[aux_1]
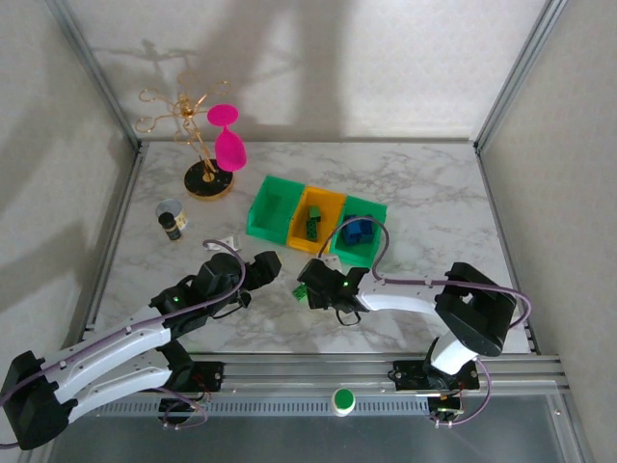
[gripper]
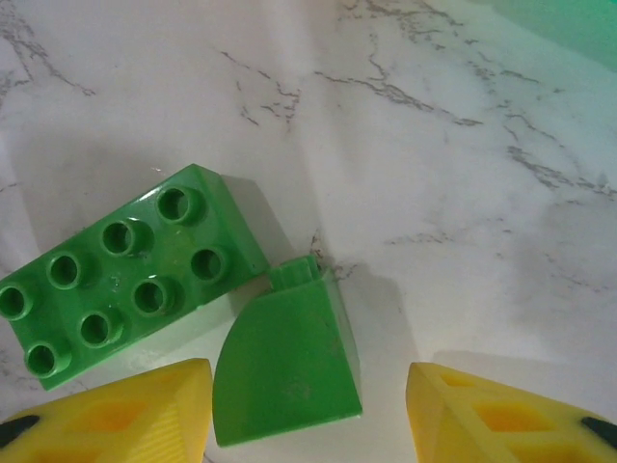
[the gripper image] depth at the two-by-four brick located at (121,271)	9.2 cm
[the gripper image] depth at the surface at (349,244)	10.7 cm
